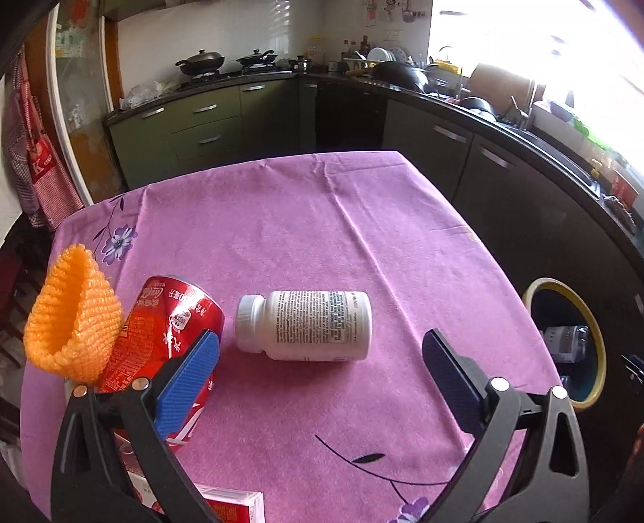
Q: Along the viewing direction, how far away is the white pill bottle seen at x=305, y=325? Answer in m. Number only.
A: 0.136
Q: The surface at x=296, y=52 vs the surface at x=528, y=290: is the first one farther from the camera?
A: yep
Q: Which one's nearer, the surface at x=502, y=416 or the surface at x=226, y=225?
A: surface at x=502, y=416
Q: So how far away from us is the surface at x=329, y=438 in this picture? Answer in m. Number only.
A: 0.129
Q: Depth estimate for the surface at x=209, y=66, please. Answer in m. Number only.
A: 1.132
